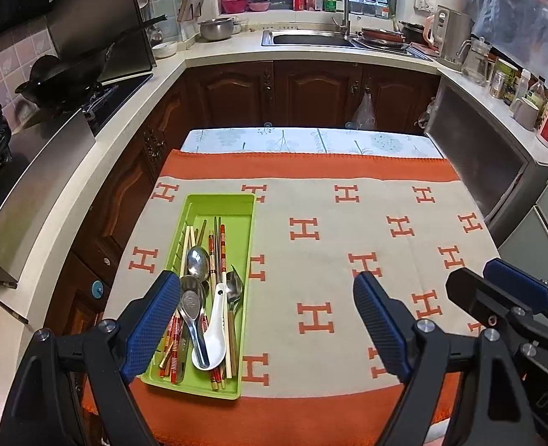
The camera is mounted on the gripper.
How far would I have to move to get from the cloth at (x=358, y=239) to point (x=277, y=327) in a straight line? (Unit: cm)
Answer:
19.2 cm
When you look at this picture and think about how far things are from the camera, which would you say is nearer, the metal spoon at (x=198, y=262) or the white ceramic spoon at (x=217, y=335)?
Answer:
The white ceramic spoon
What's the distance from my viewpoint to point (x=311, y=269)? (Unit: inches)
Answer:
14.6 in
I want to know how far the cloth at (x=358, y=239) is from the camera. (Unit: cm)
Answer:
40.3 cm
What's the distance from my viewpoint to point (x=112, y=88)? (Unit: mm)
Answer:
624 mm
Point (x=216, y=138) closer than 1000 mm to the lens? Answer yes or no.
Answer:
Yes
